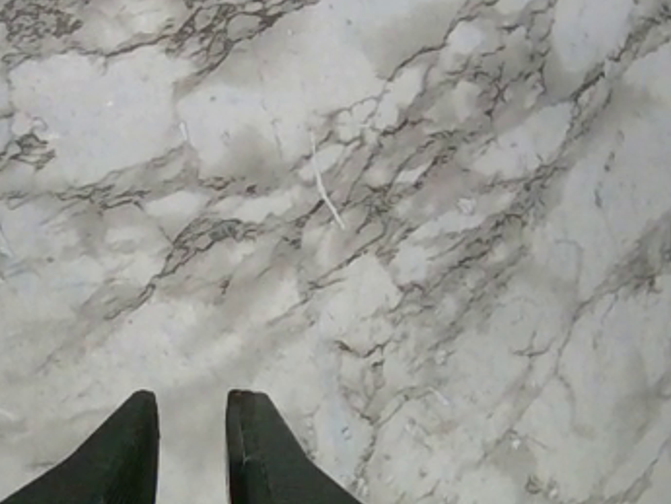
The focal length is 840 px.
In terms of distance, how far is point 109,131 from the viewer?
0.272 metres

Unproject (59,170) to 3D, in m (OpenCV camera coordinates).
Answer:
(-0.088, -0.026, 0.262)

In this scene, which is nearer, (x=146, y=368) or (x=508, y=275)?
(x=146, y=368)

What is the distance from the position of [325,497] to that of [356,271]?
0.253 metres

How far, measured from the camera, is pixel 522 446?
426 millimetres

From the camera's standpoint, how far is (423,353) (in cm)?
37.5

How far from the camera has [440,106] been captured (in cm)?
37.2

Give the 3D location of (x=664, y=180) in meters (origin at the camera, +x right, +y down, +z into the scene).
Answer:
(0.179, -0.039, 0.492)

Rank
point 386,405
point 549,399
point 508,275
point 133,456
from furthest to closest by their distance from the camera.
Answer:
point 549,399, point 508,275, point 386,405, point 133,456

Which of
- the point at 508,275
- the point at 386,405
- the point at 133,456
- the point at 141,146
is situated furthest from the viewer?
the point at 508,275

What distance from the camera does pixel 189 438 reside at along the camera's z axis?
29.9 centimetres

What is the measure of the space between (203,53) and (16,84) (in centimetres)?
6.9

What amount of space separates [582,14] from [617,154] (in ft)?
0.248

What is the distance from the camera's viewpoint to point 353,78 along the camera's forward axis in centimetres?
33.9

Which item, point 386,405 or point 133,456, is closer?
point 133,456

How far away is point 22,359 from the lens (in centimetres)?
25.6

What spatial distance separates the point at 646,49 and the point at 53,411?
363 millimetres

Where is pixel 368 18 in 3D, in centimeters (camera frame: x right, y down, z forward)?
(1.2, -9.2, 34.2)

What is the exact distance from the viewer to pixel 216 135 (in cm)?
29.9

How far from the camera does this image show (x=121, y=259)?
277 mm

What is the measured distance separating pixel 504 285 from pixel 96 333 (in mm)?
209

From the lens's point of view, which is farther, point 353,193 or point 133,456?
point 353,193

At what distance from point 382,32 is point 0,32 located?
0.157 meters
